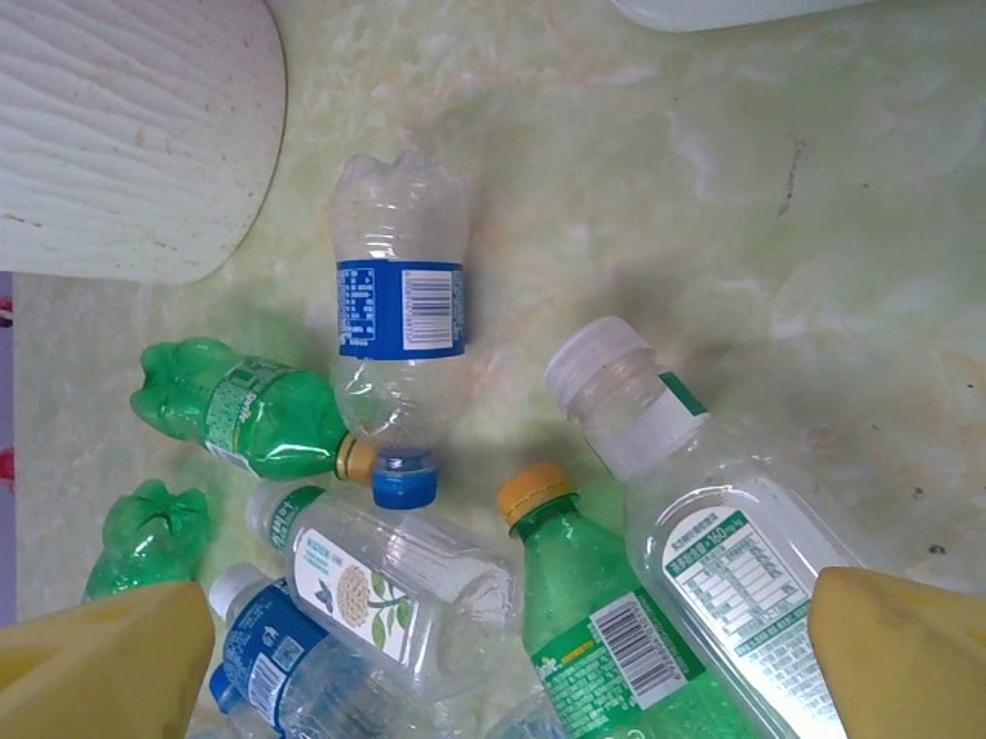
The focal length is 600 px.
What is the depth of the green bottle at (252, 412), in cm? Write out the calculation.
Real span ≈ 5.5 cm
Opposite edges: (236, 463), (269, 363)
Span in the image = √((269 − 236)² + (463 − 363)²) = 105 px
Distance = focal length × real span / span in the image = 600 × 5.5 / 105 = 31.4 cm
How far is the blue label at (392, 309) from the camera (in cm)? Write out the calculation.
Real span ≈ 5.3 cm
Opposite edges: (339, 309), (462, 309)
Span in the image = 462 − 339 = 123 px
Distance = focal length × real span / span in the image = 600 × 5.3 / 123 = 25.9 cm
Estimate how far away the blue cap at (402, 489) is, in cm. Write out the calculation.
Real span ≈ 2.9 cm
Opposite edges: (373, 490), (436, 488)
Span in the image = √((436 − 373)² + (490 − 488)²) = 63 px
Distance = focal length × real span / span in the image = 600 × 2.9 / 63 = 27.6 cm
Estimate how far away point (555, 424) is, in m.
0.267
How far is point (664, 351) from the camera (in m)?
0.241
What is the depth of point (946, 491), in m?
0.189
